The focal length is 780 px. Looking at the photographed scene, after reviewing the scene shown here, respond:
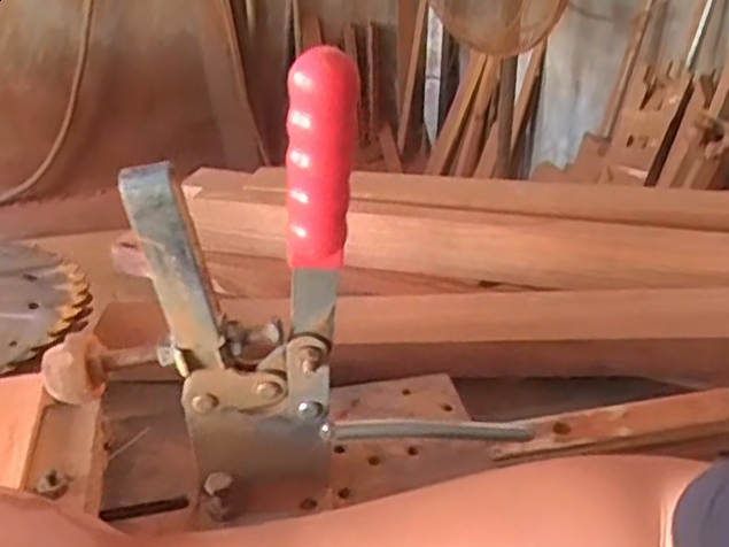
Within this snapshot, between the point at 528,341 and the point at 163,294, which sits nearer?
the point at 163,294

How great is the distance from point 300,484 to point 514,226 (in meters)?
0.335

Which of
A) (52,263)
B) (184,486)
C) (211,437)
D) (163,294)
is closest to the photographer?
(163,294)

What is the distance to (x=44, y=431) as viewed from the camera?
0.433 m

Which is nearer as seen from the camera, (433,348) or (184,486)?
(184,486)

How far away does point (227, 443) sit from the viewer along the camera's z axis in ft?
1.295

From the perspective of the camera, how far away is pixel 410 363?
57.3cm

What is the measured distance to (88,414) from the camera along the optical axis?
1.463ft

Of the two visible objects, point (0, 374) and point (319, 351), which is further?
point (0, 374)

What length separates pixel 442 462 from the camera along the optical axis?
44.7 cm

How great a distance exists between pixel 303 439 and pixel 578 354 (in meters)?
0.240

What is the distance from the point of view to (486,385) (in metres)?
0.577

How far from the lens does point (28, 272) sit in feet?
2.001

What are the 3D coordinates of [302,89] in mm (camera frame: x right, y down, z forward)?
(-24, -70, 297)

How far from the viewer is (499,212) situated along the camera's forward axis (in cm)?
69.8

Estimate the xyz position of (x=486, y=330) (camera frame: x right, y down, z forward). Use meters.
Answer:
(0.087, 0.041, 0.557)

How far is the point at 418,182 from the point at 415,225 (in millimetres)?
68

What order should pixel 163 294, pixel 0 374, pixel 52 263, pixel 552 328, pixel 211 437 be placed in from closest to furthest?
pixel 163 294 < pixel 211 437 < pixel 0 374 < pixel 552 328 < pixel 52 263

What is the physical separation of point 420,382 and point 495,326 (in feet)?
0.281

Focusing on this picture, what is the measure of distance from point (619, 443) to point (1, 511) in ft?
1.173

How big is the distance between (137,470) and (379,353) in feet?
0.640

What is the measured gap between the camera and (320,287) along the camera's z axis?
0.352 metres

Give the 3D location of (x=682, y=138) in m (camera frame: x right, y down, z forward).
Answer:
(0.684, -0.290, 1.677)
